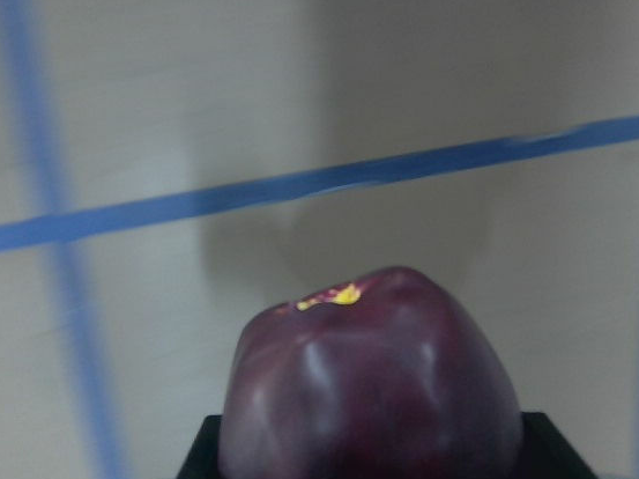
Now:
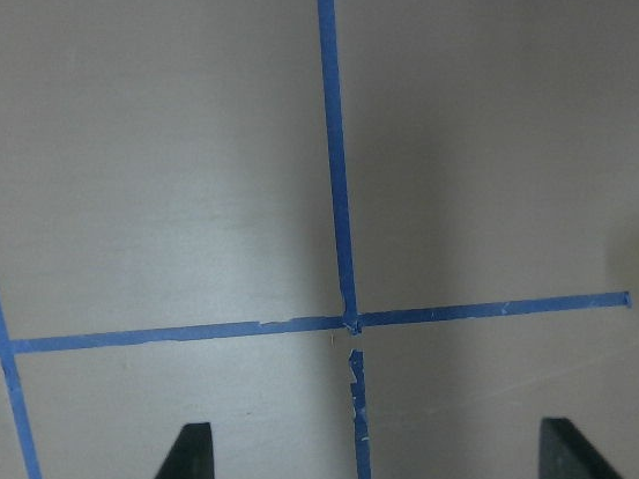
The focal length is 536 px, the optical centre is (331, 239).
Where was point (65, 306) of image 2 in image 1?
[103, 152]
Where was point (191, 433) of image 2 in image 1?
on the gripper
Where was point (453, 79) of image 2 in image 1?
out of view
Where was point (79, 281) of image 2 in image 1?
[125, 101]
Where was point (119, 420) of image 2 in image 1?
[215, 355]
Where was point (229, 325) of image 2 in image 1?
[398, 163]
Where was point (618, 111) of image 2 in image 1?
out of view
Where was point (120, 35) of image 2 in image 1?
out of view
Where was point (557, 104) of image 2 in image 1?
out of view
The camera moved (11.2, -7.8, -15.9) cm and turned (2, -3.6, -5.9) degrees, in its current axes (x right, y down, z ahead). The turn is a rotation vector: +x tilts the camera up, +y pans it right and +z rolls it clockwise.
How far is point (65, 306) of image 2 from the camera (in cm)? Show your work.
In image 1: (103, 152)
Lens distortion: small
Without the rotation = (103, 152) rotated by (-2, 3.6, 5.9) degrees = (152, 152)
Parallax in y = 152 - 306 = -154 px
Pixels from centre = 152 - 239 = -87 px
Depth = (focal length * move down - pixels from centre * move ahead) / parallax = (536 * (-7.8) - (-87) * (-15.9)) / (-154) = (-4180.8 - 1383.3) / (-154) = -5564.1 / (-154) = 36.1 cm
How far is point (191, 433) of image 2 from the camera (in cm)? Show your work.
In image 1: it moves with the camera, so can't triangulate
Depth by eye ≈ 13.8 cm
